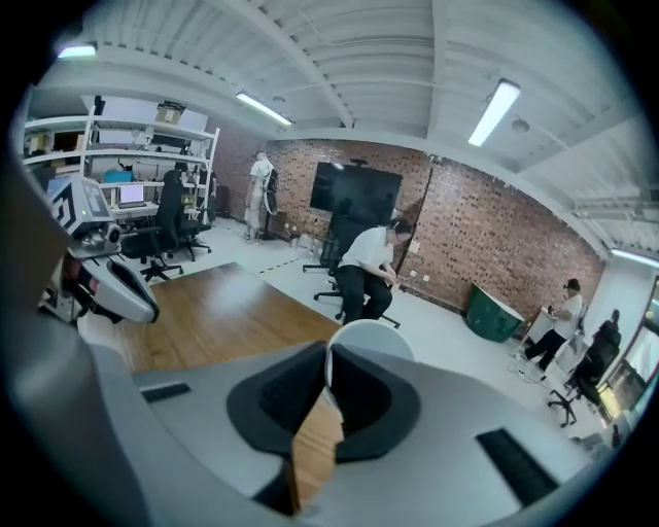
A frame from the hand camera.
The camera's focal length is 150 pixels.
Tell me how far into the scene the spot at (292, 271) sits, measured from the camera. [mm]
Approximately 2387 mm.
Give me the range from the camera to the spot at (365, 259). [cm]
Roughly 140.2 cm.
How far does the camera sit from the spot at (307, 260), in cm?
I'd say 291.3 cm.
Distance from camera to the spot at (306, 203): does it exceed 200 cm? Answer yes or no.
yes
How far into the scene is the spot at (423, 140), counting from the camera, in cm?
It's roughly 201.1 cm from the lens.
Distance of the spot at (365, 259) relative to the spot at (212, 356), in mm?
roughly 1305 mm
